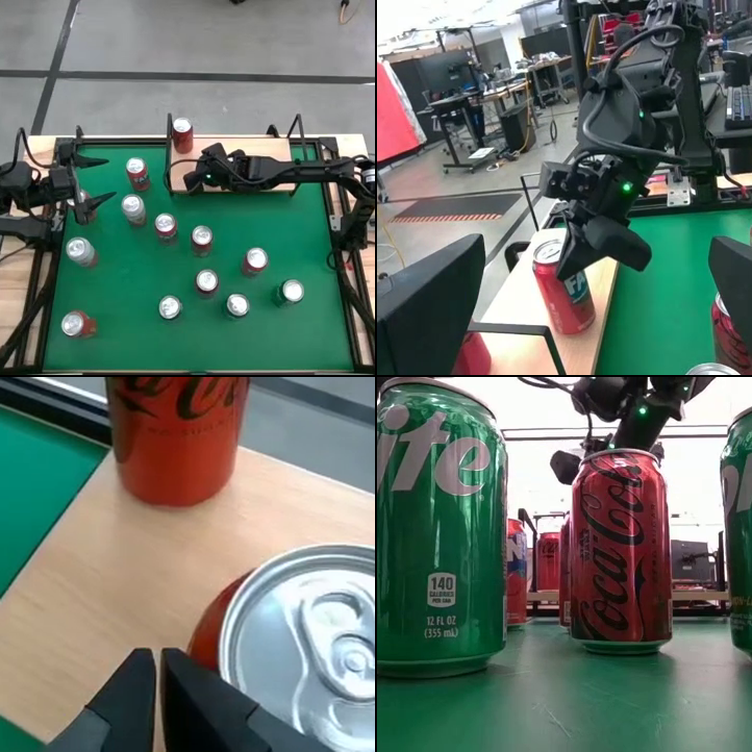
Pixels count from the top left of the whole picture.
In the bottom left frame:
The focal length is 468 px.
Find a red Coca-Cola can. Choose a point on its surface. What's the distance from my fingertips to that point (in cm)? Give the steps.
Where the fingertips would meet: at (165, 672), depth: about 10.9 cm
Red Coca-Cola can: at (175, 410), depth: about 19.0 cm
Ahead = object depth - fingertip depth = 19.0 - 10.9 = 8.1 cm
Right of the fingertips: about 1.2 cm
Down from the fingertips: about -9.3 cm
Straight-line distance = sqrt(ahead^2 + right^2 + down^2) = sqrt(8.1^2 + 1.2^2 + (-9.3)^2) = 12.4 cm
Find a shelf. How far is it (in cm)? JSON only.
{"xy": [80, 583], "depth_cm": 24.2}
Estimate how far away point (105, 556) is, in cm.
24.8
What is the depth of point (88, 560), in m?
0.25
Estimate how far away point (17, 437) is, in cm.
35.0
